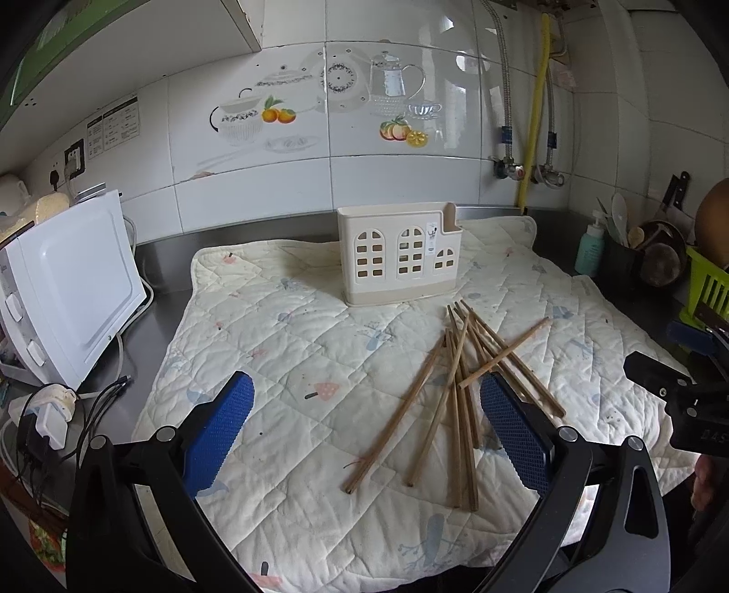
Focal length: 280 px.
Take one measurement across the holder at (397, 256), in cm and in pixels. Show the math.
Real span ~ 15.5 cm
Opposite edges: (398, 204), (404, 300)
Span in pixels = sqrt((404 - 398)**2 + (300 - 204)**2) = 96 px
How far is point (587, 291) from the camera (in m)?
0.430
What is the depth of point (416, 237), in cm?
40.2
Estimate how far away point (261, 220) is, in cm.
51.4
